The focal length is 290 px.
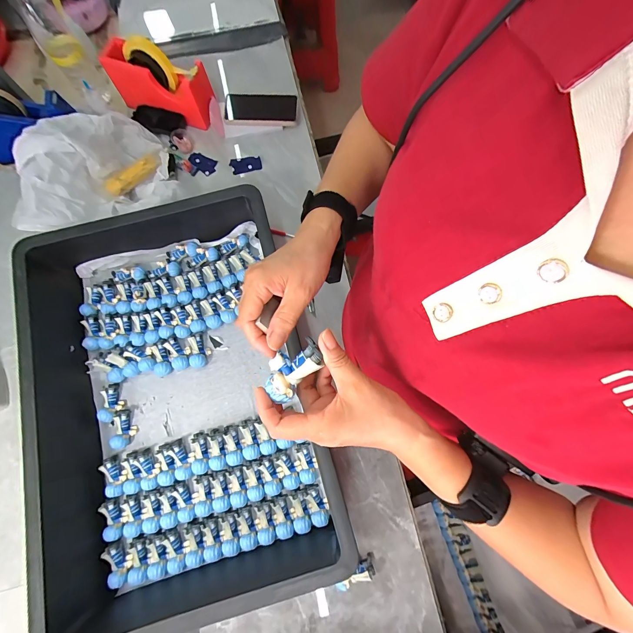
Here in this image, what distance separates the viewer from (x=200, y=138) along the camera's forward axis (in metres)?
0.587

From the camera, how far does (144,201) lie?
547 millimetres

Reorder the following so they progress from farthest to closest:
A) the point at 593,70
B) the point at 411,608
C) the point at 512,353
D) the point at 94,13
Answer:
the point at 94,13
the point at 411,608
the point at 512,353
the point at 593,70

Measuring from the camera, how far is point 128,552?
45.7 centimetres

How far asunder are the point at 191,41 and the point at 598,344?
78.0cm

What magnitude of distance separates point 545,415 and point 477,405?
37 millimetres

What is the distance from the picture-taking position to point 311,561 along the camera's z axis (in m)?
0.417

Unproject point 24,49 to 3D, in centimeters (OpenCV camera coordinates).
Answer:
(-63.0, -57.5, 63.5)

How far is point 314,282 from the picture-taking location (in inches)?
10.35

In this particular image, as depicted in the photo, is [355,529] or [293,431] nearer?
[293,431]

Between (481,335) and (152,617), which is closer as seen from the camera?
(481,335)

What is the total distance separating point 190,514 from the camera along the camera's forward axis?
1.504ft

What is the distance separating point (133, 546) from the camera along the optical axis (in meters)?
0.449

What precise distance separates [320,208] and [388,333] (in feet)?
0.459

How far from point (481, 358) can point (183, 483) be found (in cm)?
48.8

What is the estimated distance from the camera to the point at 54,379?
479 mm

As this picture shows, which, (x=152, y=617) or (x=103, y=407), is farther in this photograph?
(x=103, y=407)

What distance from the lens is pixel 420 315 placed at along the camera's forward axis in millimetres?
210

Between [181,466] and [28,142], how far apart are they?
1.885ft

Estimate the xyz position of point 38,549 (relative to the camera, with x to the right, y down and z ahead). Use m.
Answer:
(-0.350, 0.293, 0.370)

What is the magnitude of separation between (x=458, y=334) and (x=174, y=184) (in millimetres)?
564

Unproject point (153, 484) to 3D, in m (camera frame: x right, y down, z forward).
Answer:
(-0.259, 0.266, 0.466)

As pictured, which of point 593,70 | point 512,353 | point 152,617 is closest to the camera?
point 593,70
